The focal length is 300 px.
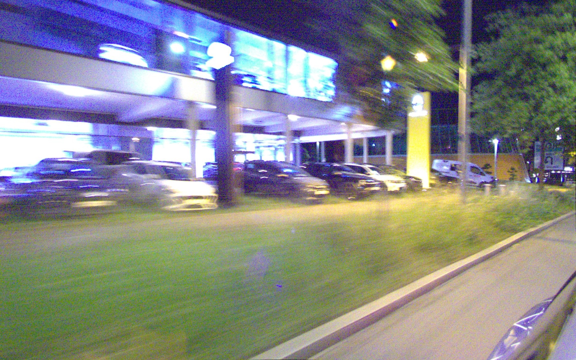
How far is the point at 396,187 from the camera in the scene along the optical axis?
15.6 m

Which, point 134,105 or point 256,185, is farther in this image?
point 134,105

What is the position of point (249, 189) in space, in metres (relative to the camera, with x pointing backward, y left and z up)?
(-13.66, 1.60, -0.55)

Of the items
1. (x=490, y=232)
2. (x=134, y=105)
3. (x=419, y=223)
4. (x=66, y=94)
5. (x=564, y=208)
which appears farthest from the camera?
(x=134, y=105)

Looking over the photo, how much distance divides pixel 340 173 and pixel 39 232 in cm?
1130

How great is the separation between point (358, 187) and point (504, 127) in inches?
367

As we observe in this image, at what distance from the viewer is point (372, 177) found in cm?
1402

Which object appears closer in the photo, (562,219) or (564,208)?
(562,219)

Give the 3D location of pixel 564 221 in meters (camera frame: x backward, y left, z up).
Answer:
(-9.97, -9.38, -1.45)

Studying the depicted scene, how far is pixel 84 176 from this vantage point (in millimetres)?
7844

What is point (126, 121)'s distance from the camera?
65.2 feet

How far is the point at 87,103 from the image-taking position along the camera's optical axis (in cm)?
1623

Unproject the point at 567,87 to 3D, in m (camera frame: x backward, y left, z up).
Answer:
(-13.50, -12.83, 3.89)

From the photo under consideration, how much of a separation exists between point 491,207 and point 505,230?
24.0 inches

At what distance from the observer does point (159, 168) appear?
30.2 ft

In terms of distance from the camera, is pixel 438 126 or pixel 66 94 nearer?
pixel 66 94

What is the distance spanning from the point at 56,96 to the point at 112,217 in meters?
10.7

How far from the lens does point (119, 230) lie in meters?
6.31

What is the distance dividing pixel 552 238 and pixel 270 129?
71.4 feet

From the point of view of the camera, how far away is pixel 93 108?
17.6 m

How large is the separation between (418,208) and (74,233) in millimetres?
7976

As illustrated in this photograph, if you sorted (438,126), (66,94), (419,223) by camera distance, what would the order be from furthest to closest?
(438,126) > (66,94) > (419,223)

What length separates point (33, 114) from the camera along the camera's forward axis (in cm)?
1681
